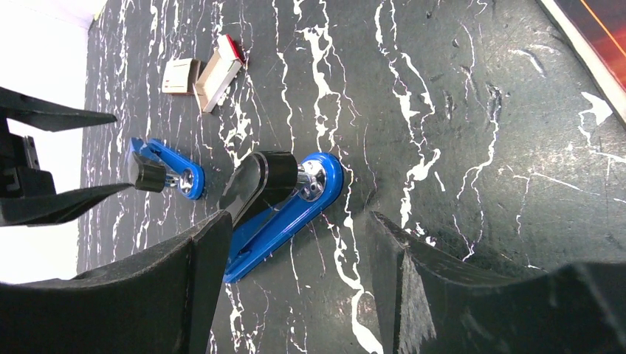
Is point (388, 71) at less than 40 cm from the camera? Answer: Yes
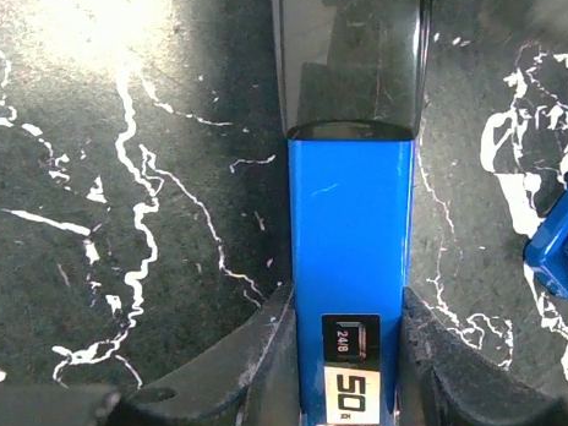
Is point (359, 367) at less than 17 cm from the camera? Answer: Yes
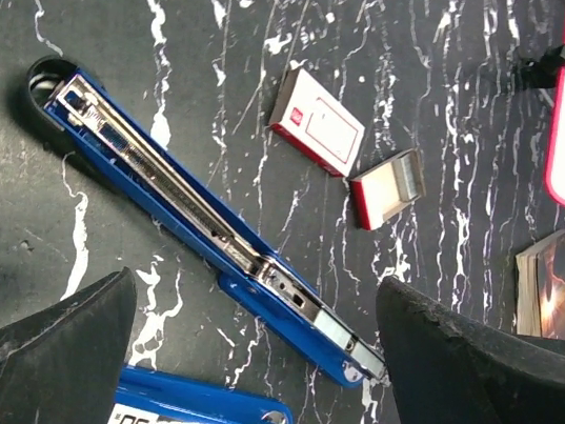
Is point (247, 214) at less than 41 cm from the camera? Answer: Yes
